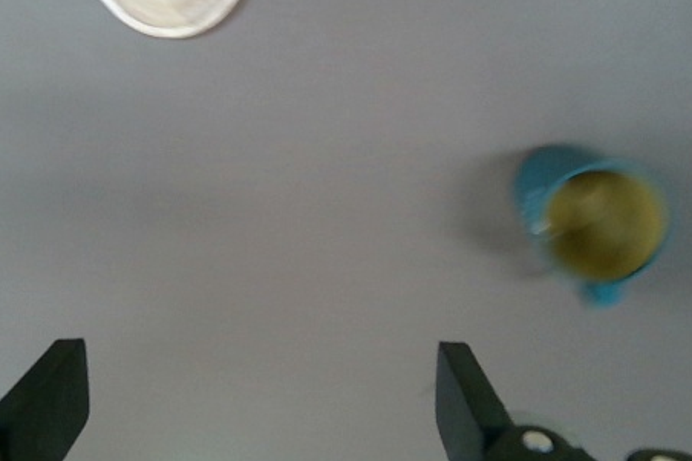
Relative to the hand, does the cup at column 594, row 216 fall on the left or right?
Right
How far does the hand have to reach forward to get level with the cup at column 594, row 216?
Approx. 297 mm
